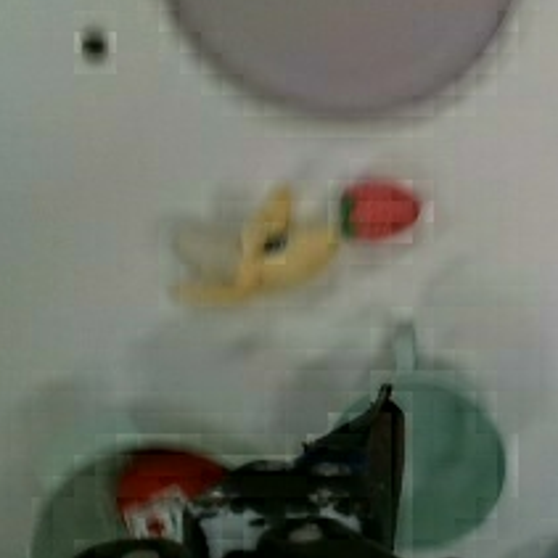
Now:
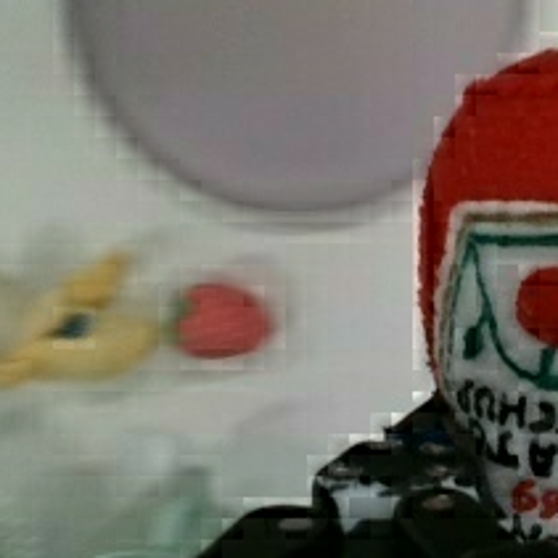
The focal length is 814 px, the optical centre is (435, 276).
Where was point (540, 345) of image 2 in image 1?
out of view
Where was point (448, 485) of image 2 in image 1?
on the gripper
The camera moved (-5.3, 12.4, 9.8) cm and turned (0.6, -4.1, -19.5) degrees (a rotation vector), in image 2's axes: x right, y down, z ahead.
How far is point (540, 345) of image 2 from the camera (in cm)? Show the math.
Match in image 1: out of view, so can't triangulate
Depth: about 14.7 cm
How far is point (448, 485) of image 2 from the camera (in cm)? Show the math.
Match in image 1: it moves with the camera, so can't triangulate
Depth: about 11.6 cm
